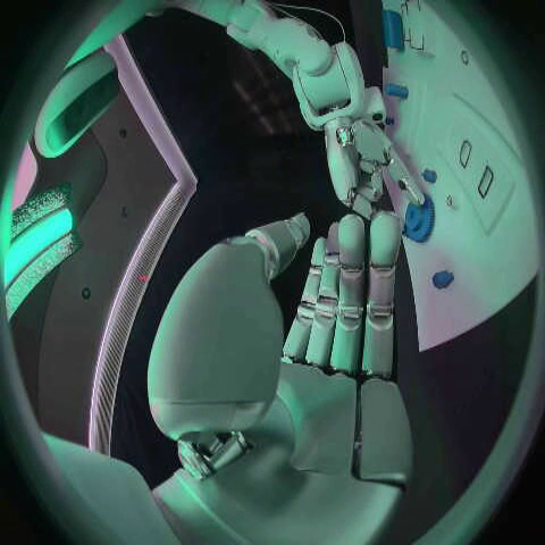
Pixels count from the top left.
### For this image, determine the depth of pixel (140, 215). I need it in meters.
Pixel (140, 215) lies at roughly 1.145 m from the camera.

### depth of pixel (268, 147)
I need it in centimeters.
The depth of pixel (268, 147) is 126.4 cm.

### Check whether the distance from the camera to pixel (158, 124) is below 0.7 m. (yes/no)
No

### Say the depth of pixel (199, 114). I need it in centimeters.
Pixel (199, 114) is at a depth of 111.2 cm.

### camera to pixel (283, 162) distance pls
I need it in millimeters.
The range from the camera to pixel (283, 162) is 1168 mm.

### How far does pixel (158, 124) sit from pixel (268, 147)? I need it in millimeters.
The distance of pixel (268, 147) from pixel (158, 124) is about 1324 mm.

